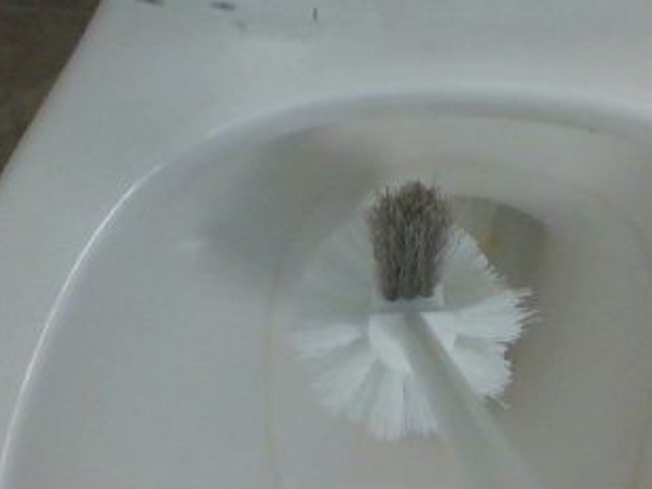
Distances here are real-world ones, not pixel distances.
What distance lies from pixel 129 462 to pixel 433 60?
19.3cm

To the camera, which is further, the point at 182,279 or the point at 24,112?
the point at 24,112

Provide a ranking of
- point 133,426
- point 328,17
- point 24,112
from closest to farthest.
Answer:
point 328,17
point 133,426
point 24,112

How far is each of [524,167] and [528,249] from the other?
68mm

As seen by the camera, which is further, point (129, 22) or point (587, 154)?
point (587, 154)

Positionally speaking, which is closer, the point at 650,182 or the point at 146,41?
the point at 146,41

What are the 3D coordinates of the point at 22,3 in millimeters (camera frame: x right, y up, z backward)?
(-174, 139, -725)

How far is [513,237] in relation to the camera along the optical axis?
614 millimetres

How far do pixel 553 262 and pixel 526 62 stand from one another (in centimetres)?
25.6

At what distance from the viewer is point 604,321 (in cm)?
57.2

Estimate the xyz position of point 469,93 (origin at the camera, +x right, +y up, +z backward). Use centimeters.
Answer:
(4.1, 4.3, -36.5)

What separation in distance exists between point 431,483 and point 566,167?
0.150 meters

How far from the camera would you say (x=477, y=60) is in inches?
14.22

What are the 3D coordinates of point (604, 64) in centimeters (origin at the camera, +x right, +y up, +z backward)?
(8.0, 5.2, -36.7)

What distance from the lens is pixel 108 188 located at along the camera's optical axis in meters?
0.368

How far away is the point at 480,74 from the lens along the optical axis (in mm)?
362

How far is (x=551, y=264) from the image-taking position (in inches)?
23.97

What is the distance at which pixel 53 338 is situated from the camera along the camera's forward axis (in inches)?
14.72

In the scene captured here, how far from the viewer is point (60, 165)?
365 mm

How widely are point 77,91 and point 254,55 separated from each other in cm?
5.2

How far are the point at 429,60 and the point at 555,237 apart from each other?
253 mm

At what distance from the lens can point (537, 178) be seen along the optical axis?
0.562 metres

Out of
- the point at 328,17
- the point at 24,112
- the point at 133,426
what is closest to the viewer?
the point at 328,17
